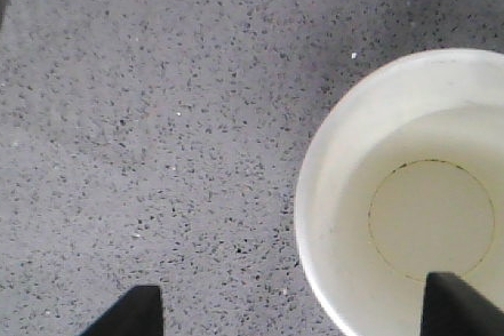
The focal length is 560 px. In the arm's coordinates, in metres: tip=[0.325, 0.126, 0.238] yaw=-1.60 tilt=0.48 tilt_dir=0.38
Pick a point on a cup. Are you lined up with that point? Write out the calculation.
Cup: at (446, 186)
Where the gripper would land: (313, 291)
Gap right in the image ≈ 0.046 m
Gap up in the image ≈ 0.032 m
Image right, in the arm's axes = (cos(yaw), sin(yaw)) = (cos(-1.60), sin(-1.60)) = (-0.029, -1.000)
Image up, in the arm's axes = (-sin(yaw), cos(yaw)) = (1.000, -0.029)
Move = gap right · image right + gap up · image up = 0.046 · (-0.029, -1.000) + 0.032 · (1.000, -0.029) = (0.031, -0.047) m
Target = tip + move = (0.325, 0.126) + (0.031, -0.047) = (0.356, 0.079) m
Length of the move = √(0.031² + (-0.047)²) = 0.056 m
Lined up (within 0.02 m)? 0.056 ≥ 0.02, so no
